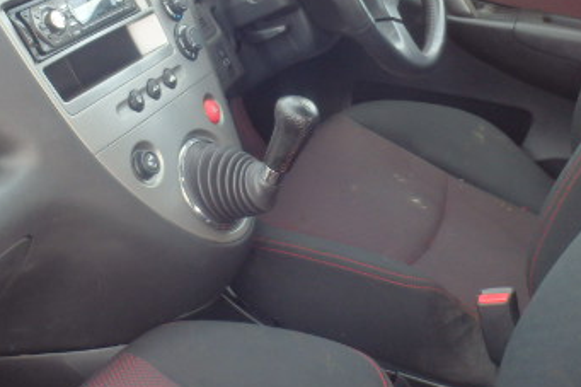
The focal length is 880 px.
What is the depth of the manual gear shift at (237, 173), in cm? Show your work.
Edge pixels: (181, 181), (320, 119)
Physical span ≈ 17.5 cm
Span in pixels = sqrt((320 - 181)^2 + (181 - 119)^2) = 152 px
Depth = focal length * physical span / span in pixels = 880 * 17.5 / 152 = 101.3 cm
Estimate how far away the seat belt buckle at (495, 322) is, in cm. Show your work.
Edge pixels: (490, 287), (498, 366)
Physical span ≈ 9.6 cm
Span in pixels = sqrt((498 - 490)^2 + (366 - 287)^2) = 79 px
Depth = focal length * physical span / span in pixels = 880 * 9.6 / 79 = 106.9 cm
